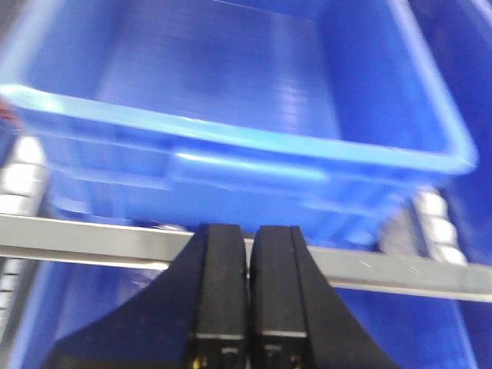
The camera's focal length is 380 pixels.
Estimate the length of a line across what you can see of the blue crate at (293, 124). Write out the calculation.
Physical size ≈ 30.9 cm
Edges: (27, 124), (462, 124)
Size in the image = 462 − 27 = 435 px
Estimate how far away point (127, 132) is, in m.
0.240
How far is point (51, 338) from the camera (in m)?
0.661
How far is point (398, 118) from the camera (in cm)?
34.5
